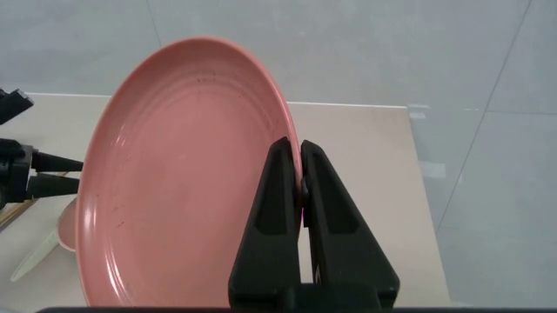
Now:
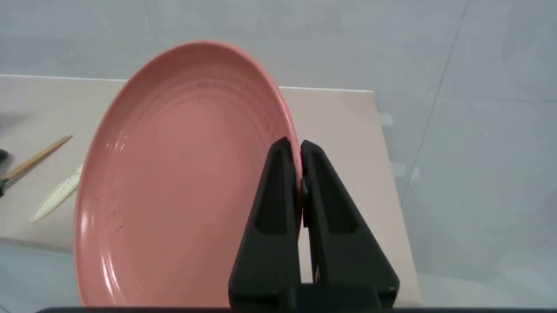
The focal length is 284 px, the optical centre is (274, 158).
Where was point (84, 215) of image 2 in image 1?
moved
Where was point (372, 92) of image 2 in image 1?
[405, 107]
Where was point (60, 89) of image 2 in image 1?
[68, 111]
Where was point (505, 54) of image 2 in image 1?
out of view
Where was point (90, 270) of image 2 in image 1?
moved
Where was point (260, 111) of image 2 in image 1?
moved
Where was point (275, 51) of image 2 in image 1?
[289, 64]
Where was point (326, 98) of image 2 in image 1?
[350, 116]
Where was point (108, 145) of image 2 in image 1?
moved
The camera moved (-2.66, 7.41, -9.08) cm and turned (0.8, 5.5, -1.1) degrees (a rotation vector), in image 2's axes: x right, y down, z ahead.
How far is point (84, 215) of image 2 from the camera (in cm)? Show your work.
Same point in image 1: it moved, so can't triangulate
Depth ~ 18.2 cm
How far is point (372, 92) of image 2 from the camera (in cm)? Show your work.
Same point in image 1: (405, 107)
Lens distortion: small
Corrected for the turn = (405, 107) rotated by (-0.8, -5.5, 1.1) degrees = (374, 115)
Disparity in y = 115 - 92 = 23 px
Pixels from centre = 115 - 158 = -43 px
Depth = (focal length * move down - pixels from centre * move ahead) / disparity = (284 * 7.41 - (-43) * (-9.08)) / 23 = (2104.44 - 390.44) / 23 = 1714 / 23 = 74.5 cm
